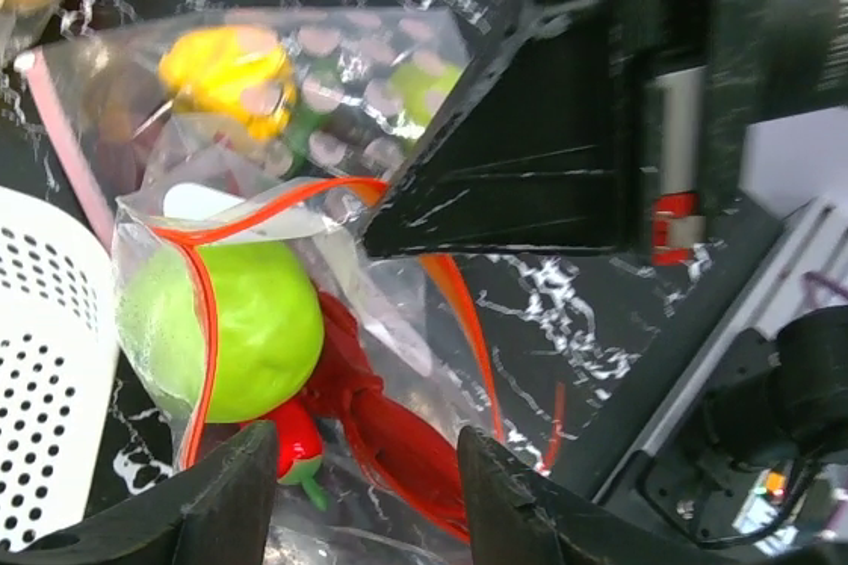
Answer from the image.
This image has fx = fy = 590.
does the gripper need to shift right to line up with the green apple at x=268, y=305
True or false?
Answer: false
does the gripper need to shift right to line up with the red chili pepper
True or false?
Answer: false
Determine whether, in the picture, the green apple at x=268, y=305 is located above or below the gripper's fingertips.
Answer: above
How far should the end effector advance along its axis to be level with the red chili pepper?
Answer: 6 cm
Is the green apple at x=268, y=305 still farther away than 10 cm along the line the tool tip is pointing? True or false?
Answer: false
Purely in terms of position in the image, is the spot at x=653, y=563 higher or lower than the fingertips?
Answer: lower
